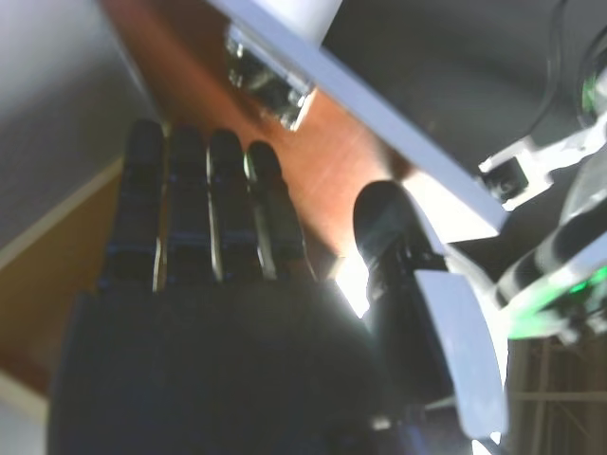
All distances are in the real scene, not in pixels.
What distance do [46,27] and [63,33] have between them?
1.1cm

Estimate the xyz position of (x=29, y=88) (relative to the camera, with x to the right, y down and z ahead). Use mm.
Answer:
(-183, -103, 188)

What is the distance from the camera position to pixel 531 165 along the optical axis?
277mm

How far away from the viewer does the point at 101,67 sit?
0.742 feet

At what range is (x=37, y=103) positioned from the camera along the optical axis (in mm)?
198

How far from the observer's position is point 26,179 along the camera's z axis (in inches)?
9.09

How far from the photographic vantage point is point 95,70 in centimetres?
22.3

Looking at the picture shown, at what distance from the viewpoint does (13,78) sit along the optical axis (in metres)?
0.175

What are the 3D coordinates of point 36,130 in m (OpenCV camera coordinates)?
(-0.198, -0.084, 0.211)

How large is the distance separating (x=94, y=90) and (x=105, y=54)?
30 millimetres

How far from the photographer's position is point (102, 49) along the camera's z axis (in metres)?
0.218

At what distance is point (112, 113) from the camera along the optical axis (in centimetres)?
26.9

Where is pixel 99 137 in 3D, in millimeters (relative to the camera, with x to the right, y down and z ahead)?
(-192, -99, 273)

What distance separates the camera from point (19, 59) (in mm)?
171
